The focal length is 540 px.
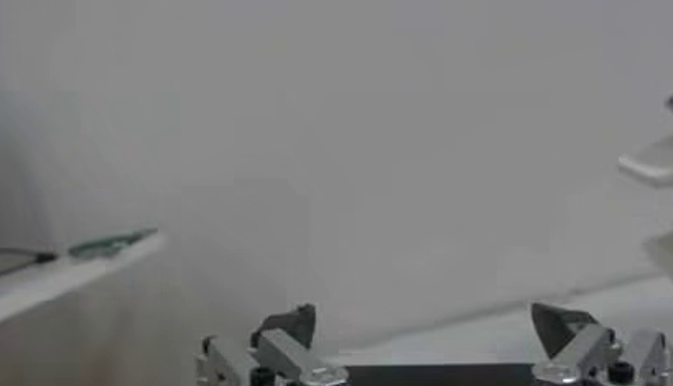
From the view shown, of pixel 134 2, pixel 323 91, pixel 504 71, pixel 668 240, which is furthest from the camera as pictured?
pixel 134 2

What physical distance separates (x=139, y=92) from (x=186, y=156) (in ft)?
0.342

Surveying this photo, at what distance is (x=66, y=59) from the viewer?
0.753 meters

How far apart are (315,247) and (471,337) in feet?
0.743

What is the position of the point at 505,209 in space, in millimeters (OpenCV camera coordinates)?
(205, 20, 634)

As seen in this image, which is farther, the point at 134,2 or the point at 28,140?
the point at 28,140

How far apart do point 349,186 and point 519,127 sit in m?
0.218

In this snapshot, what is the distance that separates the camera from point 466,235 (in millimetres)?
650

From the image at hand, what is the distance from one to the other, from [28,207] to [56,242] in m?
0.062

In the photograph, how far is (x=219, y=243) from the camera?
2.410 ft

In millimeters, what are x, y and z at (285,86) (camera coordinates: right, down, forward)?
(-61, -133, 682)

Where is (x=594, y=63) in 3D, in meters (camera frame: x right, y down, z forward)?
(0.295, -0.148, 0.585)

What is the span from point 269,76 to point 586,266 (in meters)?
0.453

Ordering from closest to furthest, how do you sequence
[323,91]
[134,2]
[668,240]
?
[668,240] < [323,91] < [134,2]

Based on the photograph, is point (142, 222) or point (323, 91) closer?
point (323, 91)

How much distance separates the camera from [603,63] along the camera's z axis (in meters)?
0.582

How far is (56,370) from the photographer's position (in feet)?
2.714

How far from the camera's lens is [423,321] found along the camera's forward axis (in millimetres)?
676

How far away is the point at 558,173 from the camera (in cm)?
61.2

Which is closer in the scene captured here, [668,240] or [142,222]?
[668,240]

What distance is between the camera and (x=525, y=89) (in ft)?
1.996

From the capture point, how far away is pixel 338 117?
0.670 m

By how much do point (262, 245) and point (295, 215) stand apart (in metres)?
0.061
